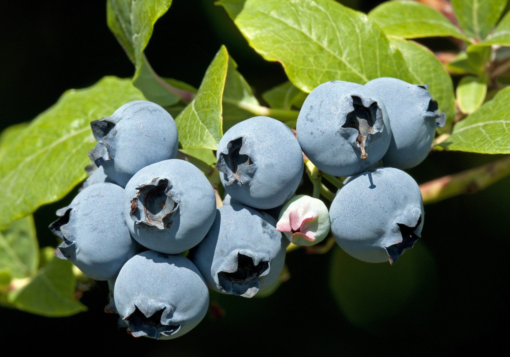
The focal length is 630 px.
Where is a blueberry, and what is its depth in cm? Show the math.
Position in the image: (240, 251)
Endpoints: (209, 287), (272, 217)
Size in the image = √((272 - 209)² + (287 - 217)²) = 94 px
Physical size ≈ 1.5 cm
Depth = focal length × physical size / size in the image = 630 × 1.5 / 94 = 10.1 cm
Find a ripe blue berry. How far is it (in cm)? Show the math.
Position in the image: (95, 231)
Endpoints: (92, 185), (98, 280)
Size in the image = √((98 - 92)² + (280 - 185)²) = 95 px
Physical size ≈ 1.5 cm
Depth = focal length × physical size / size in the image = 630 × 1.5 / 95 = 9.9 cm
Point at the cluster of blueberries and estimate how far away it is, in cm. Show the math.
Position in the image: (251, 200)
Endpoints: (55, 255), (444, 121)
Size in the image = √((444 - 55)² + (255 - 121)²) = 411 px
Physical size ≈ 6.5 cm
Depth = focal length × physical size / size in the image = 630 × 6.5 / 411 = 10.0 cm
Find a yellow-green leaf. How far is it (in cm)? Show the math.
Position in the image: (205, 108)
Endpoints: (193, 148), (224, 46)
Size in the image = √((224 - 193)² + (148 - 46)²) = 107 px
Physical size ≈ 1.9 cm
Depth = focal length × physical size / size in the image = 630 × 1.9 / 107 = 11.2 cm
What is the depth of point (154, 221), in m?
0.10
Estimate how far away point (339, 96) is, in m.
0.10
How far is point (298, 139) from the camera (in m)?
0.10
